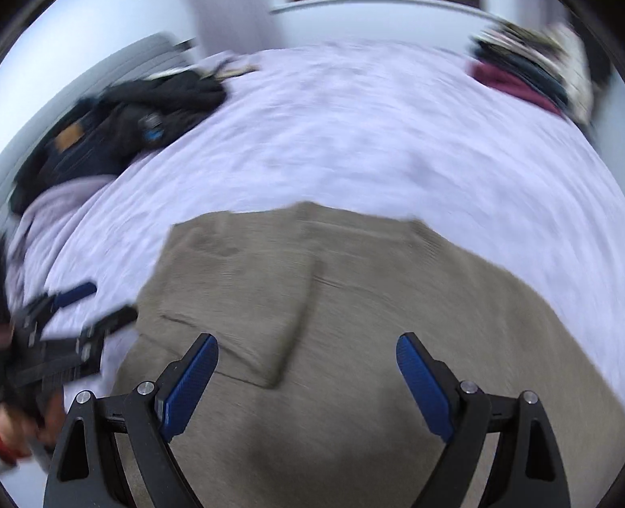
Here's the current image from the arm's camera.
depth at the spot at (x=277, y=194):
0.323 m
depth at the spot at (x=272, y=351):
0.202 m
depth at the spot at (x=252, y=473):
0.136 m
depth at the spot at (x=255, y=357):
0.201 m
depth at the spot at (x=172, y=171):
0.441 m
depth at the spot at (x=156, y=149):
0.555 m
